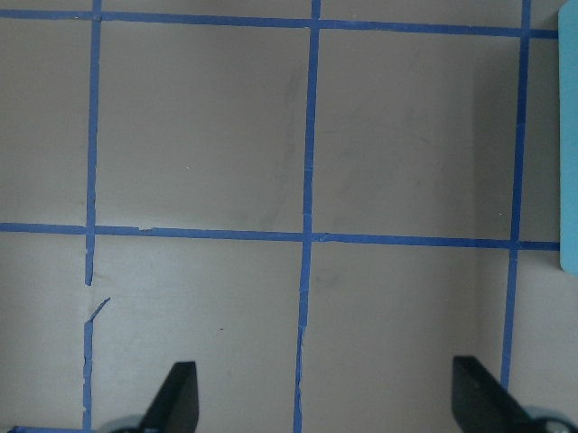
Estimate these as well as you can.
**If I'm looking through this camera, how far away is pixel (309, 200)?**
about 47.8 centimeters

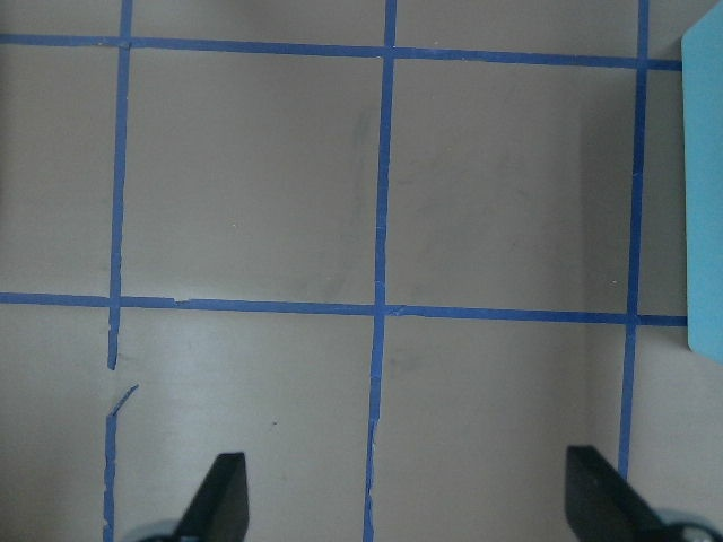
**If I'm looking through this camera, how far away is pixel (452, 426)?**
about 49.6 centimeters

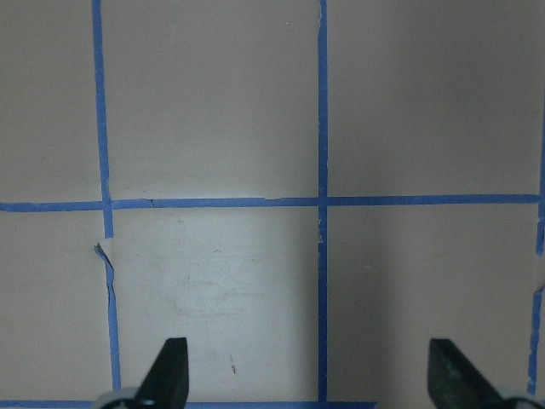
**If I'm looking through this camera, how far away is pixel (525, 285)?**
about 44.2 centimeters

